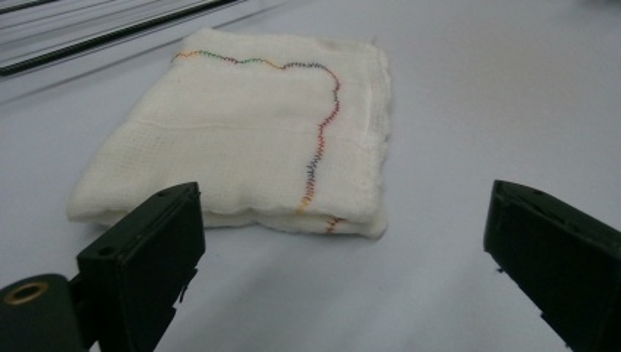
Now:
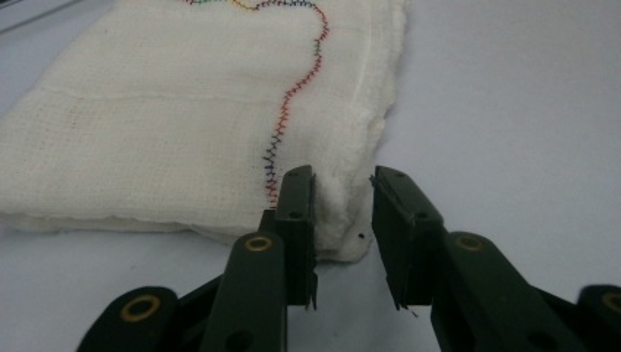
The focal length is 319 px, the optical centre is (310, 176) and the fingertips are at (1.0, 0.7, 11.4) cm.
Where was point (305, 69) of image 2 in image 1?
[329, 110]
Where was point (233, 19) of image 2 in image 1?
[269, 75]
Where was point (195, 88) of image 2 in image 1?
[251, 122]
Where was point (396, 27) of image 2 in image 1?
[387, 82]
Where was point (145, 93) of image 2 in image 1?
[215, 124]
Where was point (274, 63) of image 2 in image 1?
[306, 105]
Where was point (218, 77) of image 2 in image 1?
[266, 114]
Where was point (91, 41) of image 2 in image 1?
[167, 87]
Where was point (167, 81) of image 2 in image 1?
[228, 117]
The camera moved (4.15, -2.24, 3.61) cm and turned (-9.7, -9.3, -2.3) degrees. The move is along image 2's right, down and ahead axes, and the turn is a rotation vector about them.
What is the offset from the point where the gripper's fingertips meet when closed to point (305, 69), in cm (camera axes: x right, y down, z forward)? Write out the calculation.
Same point in image 1: (329, 110)
Lens distortion: small
With the camera's turn undone = (329, 110) rotated by (9.7, 9.3, 2.3) degrees = (388, 50)
Parallax in x = 388 - 305 = 83 px
Pixels from centre = 388 - 310 = 78 px
Depth = (focal length * move right - pixels from centre * move ahead) / parallax = (319 * 4.15 - 78 * 3.61) / 83 = (1323.85 - 281.58) / 83 = 1042.27 / 83 = 12.6 cm
Right of the camera = (x - centre x) * depth / focal length = (305 - 310) * 12.6 / 319 = -0.2 cm
Down from the camera = (y - centre y) * depth / focal length = (69 - 176) * 12.6 / 319 = -4.2 cm
Offset = (right, down, depth) - fingertips = (-0.2, -4.2, 12.6) - (1.0, 0.7, 11.4) = (-1.2, -4.9, 1.2) cm
Would closing now pinch that exact spot? no
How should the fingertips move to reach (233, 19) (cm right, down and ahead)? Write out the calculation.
Same point in image 1: (269, 75)
Lens distortion: small
With the camera's turn undone = (269, 75) rotated by (9.7, 9.3, 2.3) degrees = (326, 12)
Parallax in x = 326 - 233 = 93 px
Pixels from centre = 326 - 310 = 16 px
Depth = (focal length * move right - pixels from centre * move ahead) / parallax = (319 * 4.15 - 16 * 3.61) / 93 = (1323.85 - 57.76) / 93 = 1266.09 / 93 = 13.6 cm
Right of the camera = (x - centre x) * depth / focal length = (233 - 310) * 13.6 / 319 = -3.3 cm
Down from the camera = (y - centre y) * depth / focal length = (19 - 176) * 13.6 / 319 = -6.7 cm
Offset = (right, down, depth) - fingertips = (-3.3, -6.7, 13.6) - (1.0, 0.7, 11.4) = (-4.3, -7.4, 2.2) cm
Would closing now pinch that exact spot? no
